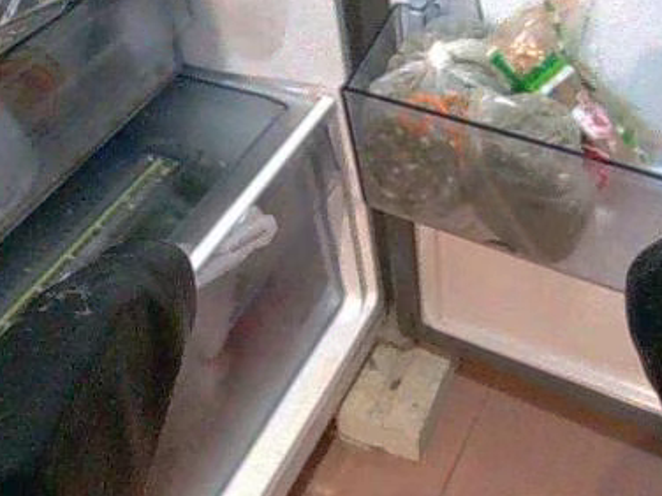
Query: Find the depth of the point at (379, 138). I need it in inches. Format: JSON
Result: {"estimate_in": 15.7}
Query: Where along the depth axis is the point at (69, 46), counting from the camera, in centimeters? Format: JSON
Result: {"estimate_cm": 49.6}
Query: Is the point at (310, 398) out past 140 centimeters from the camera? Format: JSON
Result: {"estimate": false}
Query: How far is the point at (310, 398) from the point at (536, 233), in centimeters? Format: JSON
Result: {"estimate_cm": 39.2}
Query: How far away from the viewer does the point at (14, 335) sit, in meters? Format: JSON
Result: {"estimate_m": 0.072}
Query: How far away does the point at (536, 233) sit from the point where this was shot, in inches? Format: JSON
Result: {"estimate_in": 15.3}
